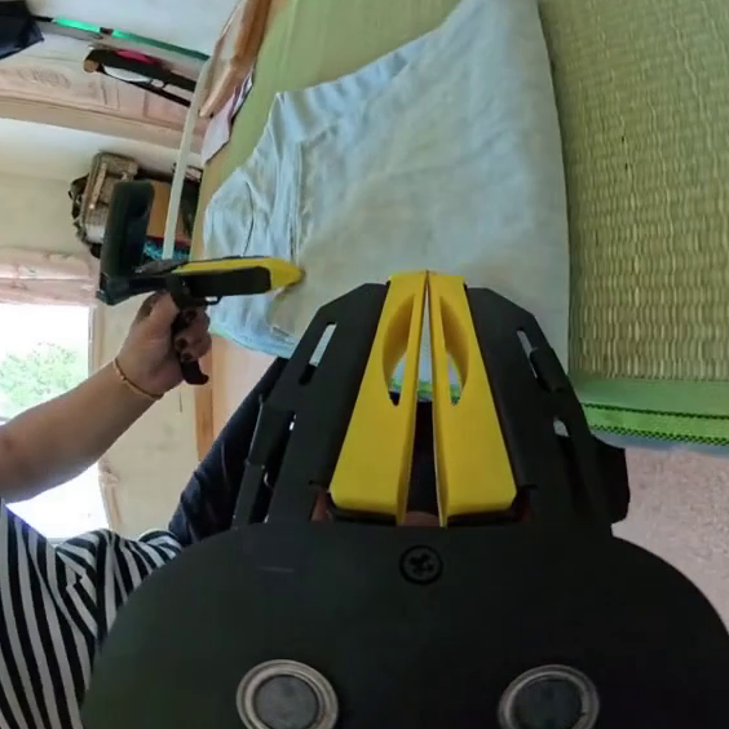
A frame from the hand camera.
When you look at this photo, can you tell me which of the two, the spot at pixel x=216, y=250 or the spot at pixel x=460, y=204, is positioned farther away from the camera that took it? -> spot at pixel x=216, y=250
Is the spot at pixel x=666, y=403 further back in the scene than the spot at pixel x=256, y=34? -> no
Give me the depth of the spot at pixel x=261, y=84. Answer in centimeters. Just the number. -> 52.9
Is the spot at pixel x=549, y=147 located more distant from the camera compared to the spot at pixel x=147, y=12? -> no
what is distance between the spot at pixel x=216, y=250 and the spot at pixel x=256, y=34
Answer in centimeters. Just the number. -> 52.1
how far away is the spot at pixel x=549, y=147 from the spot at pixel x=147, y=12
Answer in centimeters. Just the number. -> 127.5
